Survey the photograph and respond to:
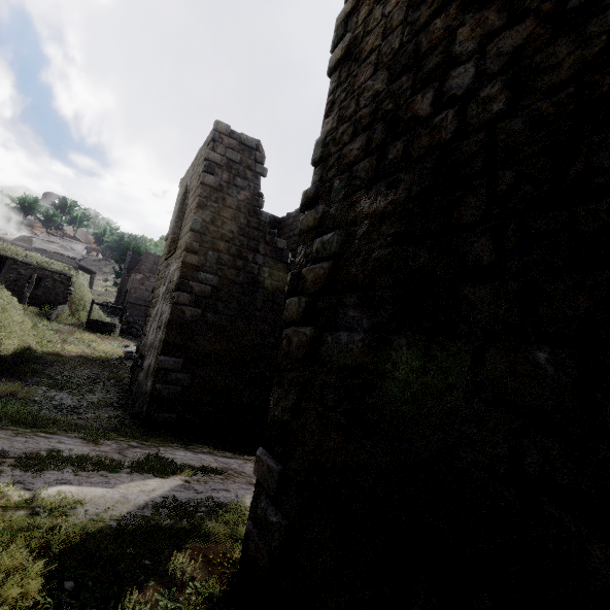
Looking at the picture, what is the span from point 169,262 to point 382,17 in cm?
1127

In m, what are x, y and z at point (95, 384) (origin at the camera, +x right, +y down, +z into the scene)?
(-8.75, 3.31, 13.87)

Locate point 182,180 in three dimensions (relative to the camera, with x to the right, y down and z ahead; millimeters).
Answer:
(-5927, -6035, 15910)

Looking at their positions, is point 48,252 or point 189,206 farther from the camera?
point 48,252

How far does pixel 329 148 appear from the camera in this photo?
15.7ft

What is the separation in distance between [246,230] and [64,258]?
4022 cm

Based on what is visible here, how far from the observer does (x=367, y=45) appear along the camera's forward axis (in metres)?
4.50

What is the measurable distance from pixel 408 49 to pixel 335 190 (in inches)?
66.7

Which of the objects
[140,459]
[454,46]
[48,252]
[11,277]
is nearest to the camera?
[454,46]

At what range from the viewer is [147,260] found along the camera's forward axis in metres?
46.8

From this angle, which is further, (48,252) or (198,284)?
(48,252)

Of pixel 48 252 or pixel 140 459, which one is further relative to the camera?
pixel 48 252

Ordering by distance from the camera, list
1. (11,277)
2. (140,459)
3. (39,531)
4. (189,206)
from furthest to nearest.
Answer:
(11,277)
(189,206)
(140,459)
(39,531)

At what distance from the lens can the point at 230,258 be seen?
1162cm

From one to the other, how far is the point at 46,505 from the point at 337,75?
7.55 meters

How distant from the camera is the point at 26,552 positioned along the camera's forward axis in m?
3.62

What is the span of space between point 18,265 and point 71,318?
188 inches

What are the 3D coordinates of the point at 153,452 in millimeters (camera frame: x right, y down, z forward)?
(-3533, 3417, 7738)

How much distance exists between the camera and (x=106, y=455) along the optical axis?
21.6ft

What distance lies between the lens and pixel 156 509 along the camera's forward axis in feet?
17.6

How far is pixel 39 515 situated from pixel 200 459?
3.98m

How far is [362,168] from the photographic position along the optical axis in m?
3.92

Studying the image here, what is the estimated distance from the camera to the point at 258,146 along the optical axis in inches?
484
